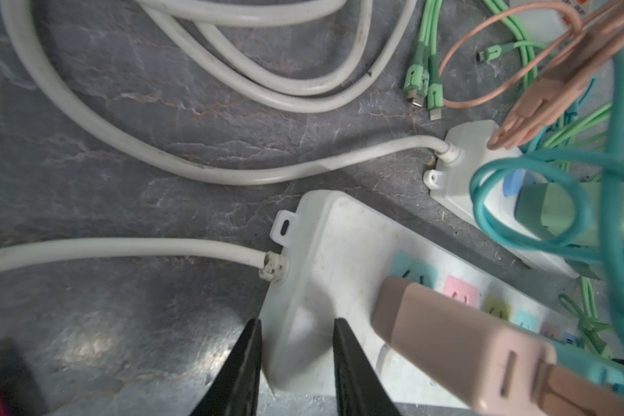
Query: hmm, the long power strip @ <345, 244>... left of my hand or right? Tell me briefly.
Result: From what I can see, right.
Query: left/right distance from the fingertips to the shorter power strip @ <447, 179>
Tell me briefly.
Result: Probably 10.1 centimetres to the right.
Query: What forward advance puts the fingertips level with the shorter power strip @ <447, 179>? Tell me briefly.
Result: 8.0 centimetres.
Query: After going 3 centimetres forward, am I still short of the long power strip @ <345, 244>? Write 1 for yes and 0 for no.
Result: 0
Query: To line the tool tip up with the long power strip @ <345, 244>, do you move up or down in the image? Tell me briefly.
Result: Up, in the image.
